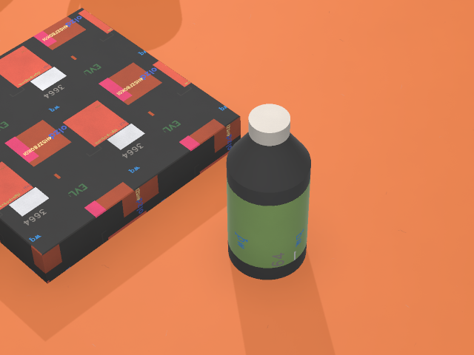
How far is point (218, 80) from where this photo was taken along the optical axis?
3.608 ft

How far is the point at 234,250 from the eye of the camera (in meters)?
0.936

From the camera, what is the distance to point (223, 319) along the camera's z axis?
0.915 meters

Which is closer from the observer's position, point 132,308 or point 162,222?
point 132,308

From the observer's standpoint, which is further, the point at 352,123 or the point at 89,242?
the point at 352,123

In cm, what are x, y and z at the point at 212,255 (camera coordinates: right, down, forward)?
(-1.9, 6.2, 95.8)

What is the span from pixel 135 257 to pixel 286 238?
0.129 metres

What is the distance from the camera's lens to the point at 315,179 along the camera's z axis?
39.94 inches

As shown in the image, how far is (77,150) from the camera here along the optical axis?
3.245 ft

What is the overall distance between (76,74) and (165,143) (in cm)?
11.8

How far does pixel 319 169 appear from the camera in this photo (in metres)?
1.022

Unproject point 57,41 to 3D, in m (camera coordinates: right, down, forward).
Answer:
(-0.162, -0.123, 1.084)

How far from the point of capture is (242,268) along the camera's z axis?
942 millimetres

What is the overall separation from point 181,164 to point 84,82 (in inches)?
4.99

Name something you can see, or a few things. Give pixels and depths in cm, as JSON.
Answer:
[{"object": "bottle", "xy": [268, 197], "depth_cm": 87.0}]

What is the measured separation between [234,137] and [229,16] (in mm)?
182

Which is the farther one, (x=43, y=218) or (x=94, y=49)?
(x=94, y=49)

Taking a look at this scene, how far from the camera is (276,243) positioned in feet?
2.983
